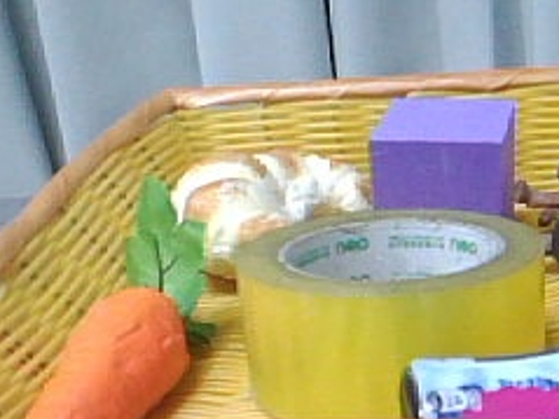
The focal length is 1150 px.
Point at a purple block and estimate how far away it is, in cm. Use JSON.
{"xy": [443, 150], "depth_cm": 50.0}
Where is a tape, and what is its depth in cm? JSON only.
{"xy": [344, 296], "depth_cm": 36.5}
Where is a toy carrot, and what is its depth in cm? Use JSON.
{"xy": [127, 354], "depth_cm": 39.5}
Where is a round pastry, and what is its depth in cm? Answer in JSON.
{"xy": [246, 193], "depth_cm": 51.0}
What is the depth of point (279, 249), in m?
0.416
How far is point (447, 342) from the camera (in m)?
0.371
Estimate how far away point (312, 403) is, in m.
0.386
